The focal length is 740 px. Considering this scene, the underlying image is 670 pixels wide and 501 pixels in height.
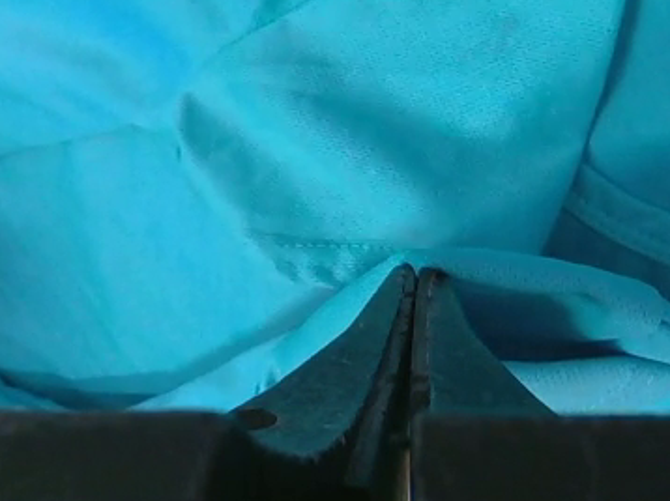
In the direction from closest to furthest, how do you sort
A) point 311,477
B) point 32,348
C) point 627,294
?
point 311,477 < point 627,294 < point 32,348

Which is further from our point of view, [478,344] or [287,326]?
[287,326]

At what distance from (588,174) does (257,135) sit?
4.17 inches

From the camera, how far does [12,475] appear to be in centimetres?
3.6

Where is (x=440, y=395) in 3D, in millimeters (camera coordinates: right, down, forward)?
(12, 16, 83)

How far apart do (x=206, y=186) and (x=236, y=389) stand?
0.321 ft

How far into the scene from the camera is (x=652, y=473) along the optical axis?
0.103 ft

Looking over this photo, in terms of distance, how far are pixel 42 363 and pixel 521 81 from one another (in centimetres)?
32.6

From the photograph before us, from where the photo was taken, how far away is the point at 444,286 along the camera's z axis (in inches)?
5.10

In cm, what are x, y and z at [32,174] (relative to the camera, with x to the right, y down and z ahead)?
(-13.4, -3.5, 35.2)

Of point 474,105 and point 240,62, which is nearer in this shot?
point 474,105

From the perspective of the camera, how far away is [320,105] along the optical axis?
22.1 centimetres

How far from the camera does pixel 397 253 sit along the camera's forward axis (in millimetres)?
226

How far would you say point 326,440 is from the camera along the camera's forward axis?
0.221 ft

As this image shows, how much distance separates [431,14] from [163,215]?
161mm

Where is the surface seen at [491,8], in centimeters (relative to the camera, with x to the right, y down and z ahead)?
(4.0, -6.3, 18.4)

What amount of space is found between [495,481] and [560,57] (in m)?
0.17

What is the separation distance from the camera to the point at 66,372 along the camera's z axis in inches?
16.19

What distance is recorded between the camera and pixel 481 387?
0.09 metres

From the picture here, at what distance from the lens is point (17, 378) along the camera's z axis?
440 mm

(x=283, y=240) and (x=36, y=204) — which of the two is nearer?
(x=283, y=240)

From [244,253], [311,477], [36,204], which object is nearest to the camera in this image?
[311,477]

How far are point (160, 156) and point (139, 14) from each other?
0.214 ft
